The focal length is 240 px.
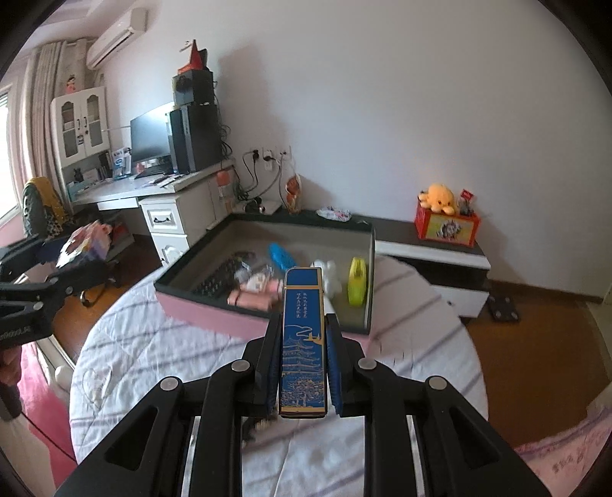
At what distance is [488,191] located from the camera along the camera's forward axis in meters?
0.974

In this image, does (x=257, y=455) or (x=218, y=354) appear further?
(x=218, y=354)

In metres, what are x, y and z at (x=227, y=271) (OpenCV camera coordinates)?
(-0.115, 0.015, 0.354)

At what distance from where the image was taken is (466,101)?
0.761 meters

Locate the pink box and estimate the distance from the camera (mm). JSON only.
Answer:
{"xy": [245, 325], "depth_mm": 249}

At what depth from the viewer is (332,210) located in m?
1.287

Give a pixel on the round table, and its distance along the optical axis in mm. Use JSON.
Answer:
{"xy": [421, 344], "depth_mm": 242}

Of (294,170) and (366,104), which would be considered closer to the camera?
(366,104)

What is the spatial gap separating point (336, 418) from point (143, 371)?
22.6 centimetres

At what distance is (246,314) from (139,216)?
7.299 ft

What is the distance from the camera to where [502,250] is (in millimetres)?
1111

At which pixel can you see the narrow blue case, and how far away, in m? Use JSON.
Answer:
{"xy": [303, 340], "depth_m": 0.096}

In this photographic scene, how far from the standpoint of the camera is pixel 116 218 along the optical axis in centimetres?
171.1

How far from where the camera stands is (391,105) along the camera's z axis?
91.9cm

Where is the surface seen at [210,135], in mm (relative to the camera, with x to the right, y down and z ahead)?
(-492, -683, 1079)

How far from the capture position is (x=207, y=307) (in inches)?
9.90

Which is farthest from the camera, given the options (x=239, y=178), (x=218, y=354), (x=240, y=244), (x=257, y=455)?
(x=239, y=178)

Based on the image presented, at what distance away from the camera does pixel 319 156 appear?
117.4cm

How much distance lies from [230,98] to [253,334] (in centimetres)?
136.6

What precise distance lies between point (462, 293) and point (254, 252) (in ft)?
3.391
